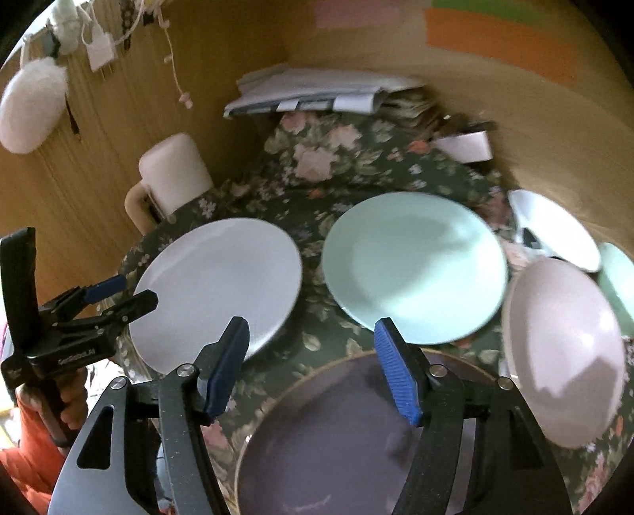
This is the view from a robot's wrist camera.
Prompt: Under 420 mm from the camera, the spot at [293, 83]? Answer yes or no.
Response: yes

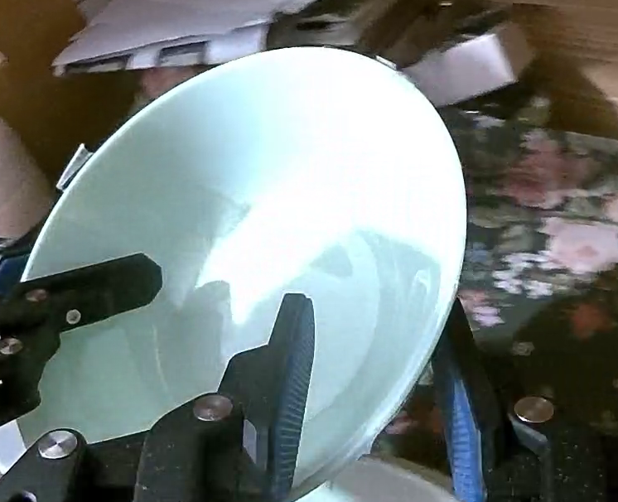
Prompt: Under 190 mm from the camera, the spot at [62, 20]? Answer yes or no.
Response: no

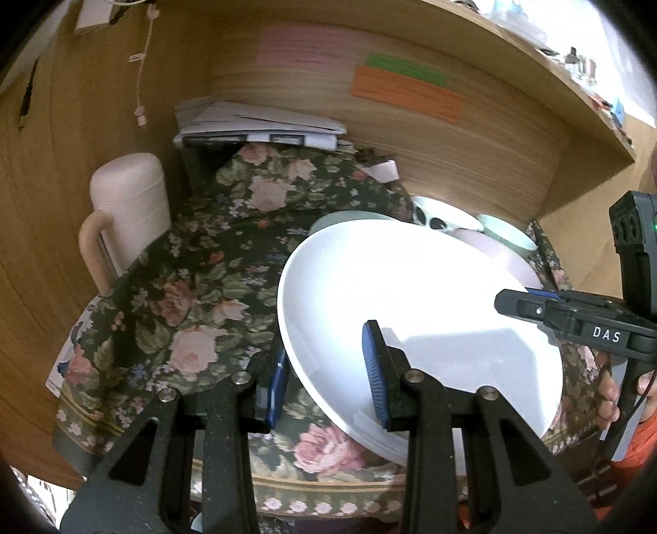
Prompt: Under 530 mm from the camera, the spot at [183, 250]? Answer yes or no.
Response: yes

